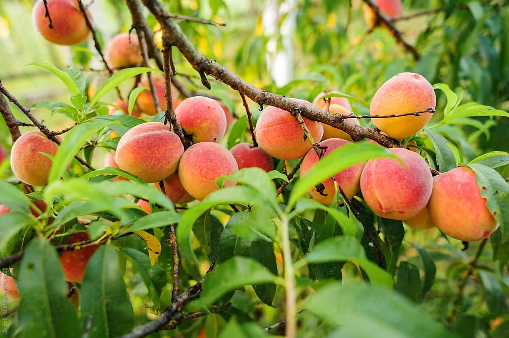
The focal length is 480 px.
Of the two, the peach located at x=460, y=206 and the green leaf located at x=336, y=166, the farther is the peach.
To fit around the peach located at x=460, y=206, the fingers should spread 6.3 cm.
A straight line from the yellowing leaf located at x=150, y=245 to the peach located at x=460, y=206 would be 31.5 cm long.
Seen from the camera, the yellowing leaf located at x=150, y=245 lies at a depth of 48.8 cm.
